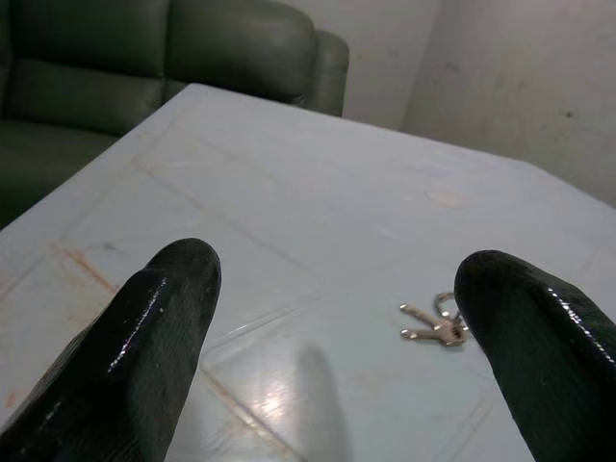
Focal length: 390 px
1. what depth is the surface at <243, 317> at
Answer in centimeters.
22.0cm.
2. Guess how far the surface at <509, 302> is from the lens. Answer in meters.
Its depth is about 0.081m.
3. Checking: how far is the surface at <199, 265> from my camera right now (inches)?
About 3.4in.
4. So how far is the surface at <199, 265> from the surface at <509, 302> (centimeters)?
About 6.7cm, straight-line.
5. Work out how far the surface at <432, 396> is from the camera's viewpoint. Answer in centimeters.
It's about 20.1cm away.
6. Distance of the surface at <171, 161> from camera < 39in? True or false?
True.
